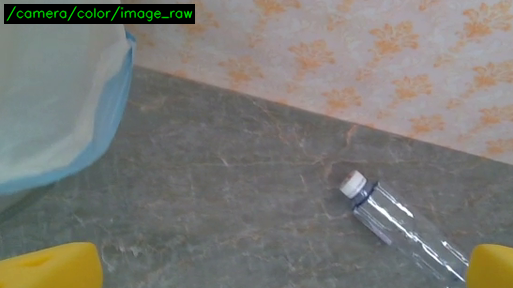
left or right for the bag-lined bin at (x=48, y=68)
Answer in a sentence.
The answer is left.
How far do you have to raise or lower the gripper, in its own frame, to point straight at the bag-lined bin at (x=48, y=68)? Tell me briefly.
Approximately 17 millimeters up.
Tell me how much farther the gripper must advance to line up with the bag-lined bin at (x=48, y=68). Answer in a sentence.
I'd say 110 millimeters.
